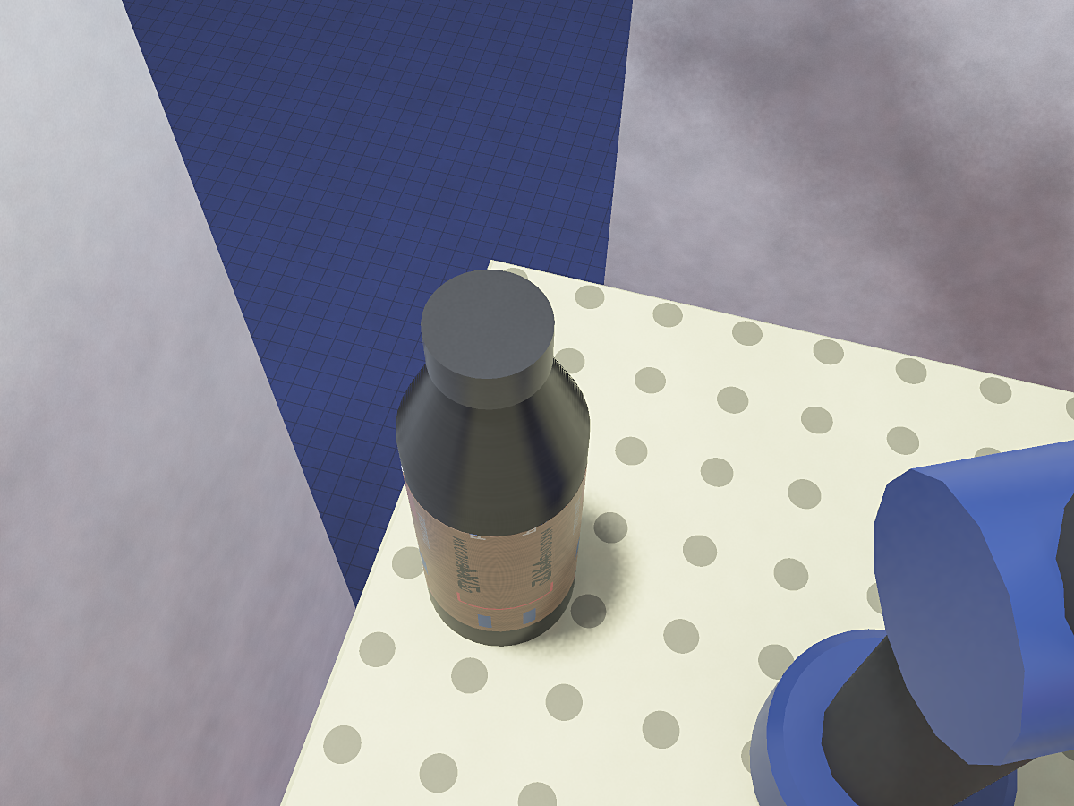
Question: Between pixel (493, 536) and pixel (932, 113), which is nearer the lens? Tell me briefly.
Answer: I'd say pixel (493, 536).

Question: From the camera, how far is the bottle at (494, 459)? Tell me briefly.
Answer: Approximately 0.255 m.

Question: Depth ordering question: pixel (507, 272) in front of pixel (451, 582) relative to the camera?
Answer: Yes.

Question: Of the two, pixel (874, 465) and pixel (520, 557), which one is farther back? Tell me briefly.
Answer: Pixel (874, 465) is farther.

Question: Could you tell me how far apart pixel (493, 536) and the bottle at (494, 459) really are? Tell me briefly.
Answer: Roughly 0.031 m in a straight line.

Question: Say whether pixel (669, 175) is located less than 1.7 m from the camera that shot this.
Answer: Yes.

